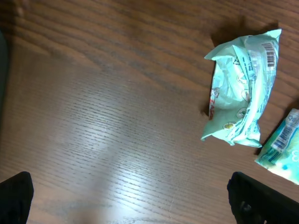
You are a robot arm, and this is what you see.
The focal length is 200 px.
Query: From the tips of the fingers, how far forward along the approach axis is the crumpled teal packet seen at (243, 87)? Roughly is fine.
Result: Roughly 0.11 m.
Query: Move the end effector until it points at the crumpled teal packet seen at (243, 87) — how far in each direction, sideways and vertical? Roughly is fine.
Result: Jog 0.11 m to the right and 0.01 m up.
